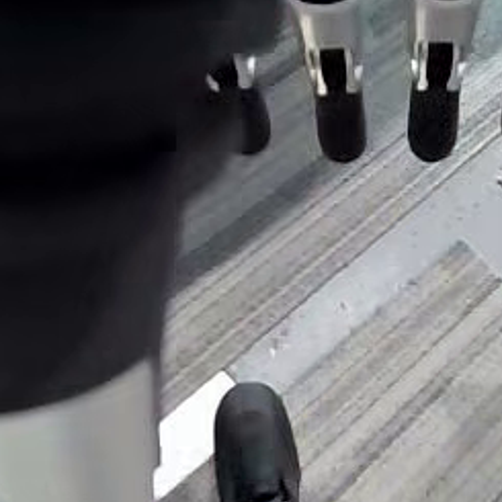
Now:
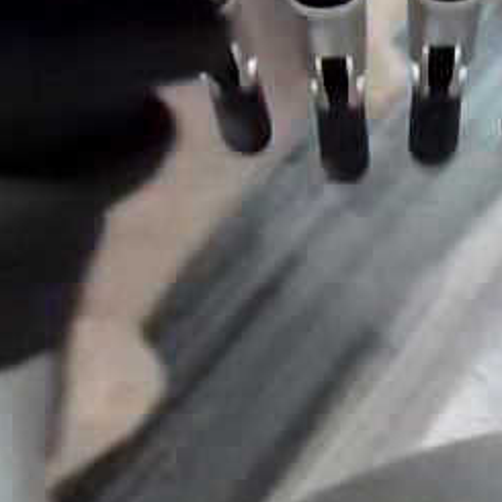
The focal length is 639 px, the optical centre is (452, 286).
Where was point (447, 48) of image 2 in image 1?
on the gripper
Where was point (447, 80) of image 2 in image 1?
on the gripper
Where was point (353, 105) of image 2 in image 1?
on the gripper
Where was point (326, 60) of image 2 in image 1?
on the gripper
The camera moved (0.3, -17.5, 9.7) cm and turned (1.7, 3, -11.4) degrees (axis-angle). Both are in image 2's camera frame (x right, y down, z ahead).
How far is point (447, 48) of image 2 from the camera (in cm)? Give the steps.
Same point in image 1: it moves with the camera, so can't triangulate
Depth by eye ≈ 16.0 cm
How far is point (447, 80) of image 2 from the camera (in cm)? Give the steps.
Same point in image 1: it moves with the camera, so can't triangulate
Depth by eye ≈ 16.6 cm
